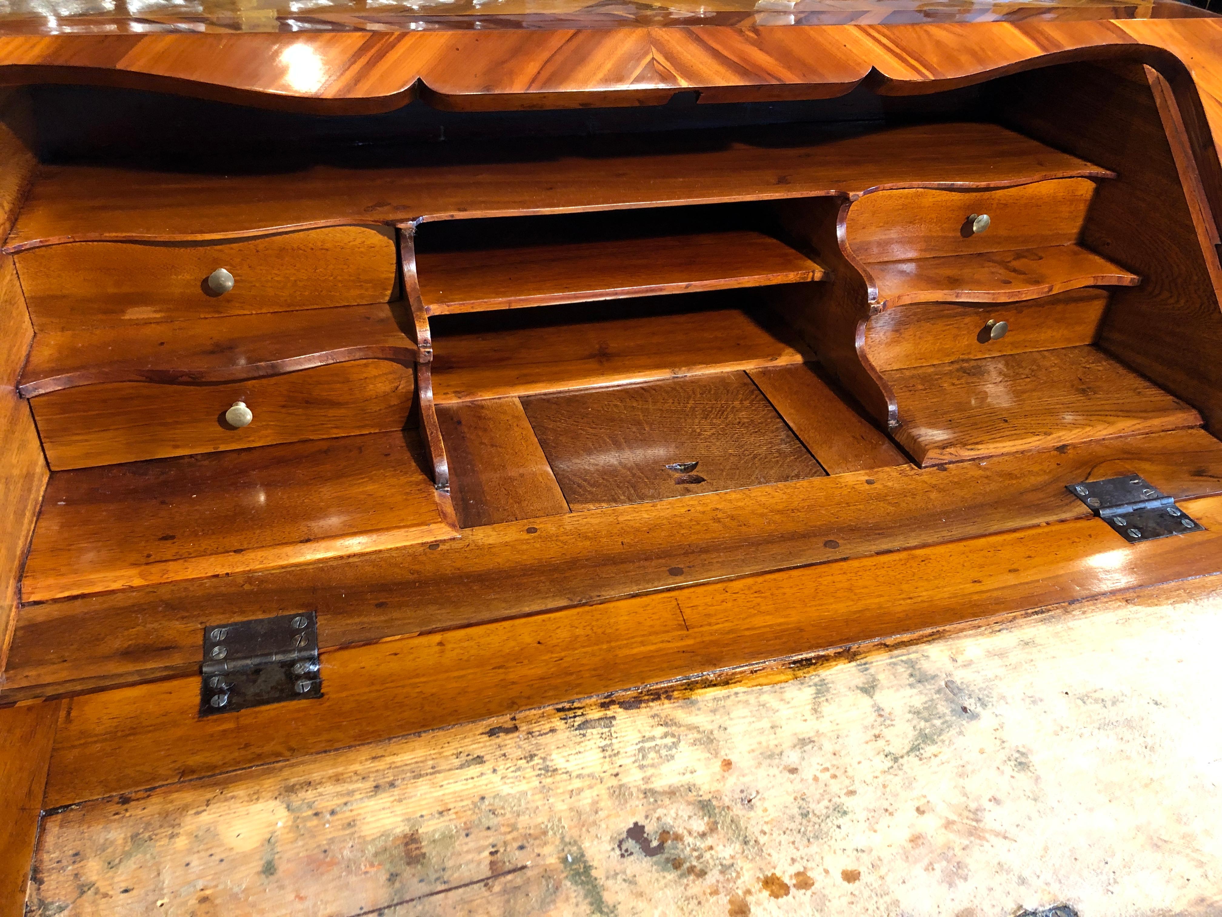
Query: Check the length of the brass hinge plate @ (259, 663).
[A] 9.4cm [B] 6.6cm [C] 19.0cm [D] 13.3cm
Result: B
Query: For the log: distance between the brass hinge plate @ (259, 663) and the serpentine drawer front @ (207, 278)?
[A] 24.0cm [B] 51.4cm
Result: A
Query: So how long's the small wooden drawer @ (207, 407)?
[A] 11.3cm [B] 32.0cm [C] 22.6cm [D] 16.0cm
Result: C
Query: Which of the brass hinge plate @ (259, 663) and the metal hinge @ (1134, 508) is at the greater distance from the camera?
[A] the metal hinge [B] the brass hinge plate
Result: A
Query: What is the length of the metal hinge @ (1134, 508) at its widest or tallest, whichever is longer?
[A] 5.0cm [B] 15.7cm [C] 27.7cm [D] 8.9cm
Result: D
